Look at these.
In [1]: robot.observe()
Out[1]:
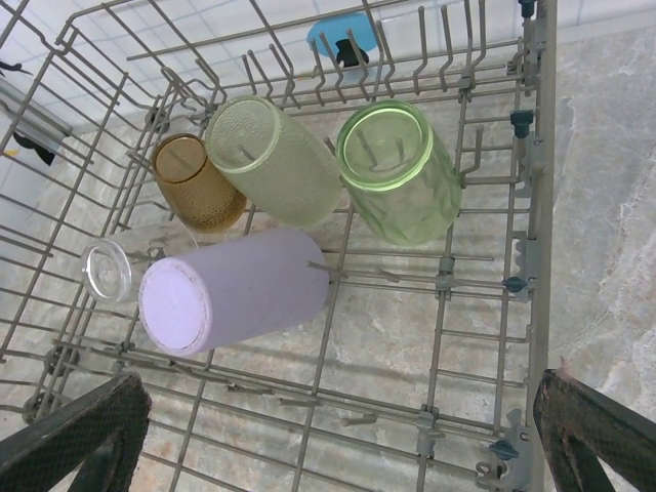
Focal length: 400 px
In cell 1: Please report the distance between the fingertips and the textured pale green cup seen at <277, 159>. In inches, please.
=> 8.1
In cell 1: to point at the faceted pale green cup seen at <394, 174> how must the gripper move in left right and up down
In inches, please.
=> right: 1.4 and up: 0.2
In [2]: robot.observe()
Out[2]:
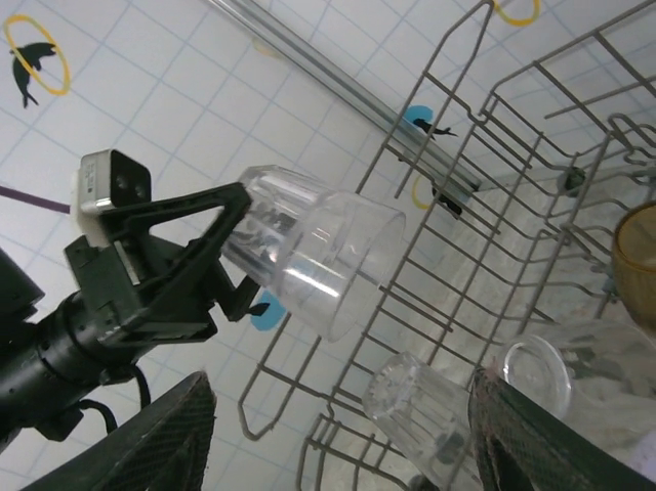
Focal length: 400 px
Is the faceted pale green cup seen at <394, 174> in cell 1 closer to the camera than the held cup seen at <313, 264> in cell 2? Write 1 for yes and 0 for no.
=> 0
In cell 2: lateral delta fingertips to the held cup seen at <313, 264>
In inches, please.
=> left: 0.5
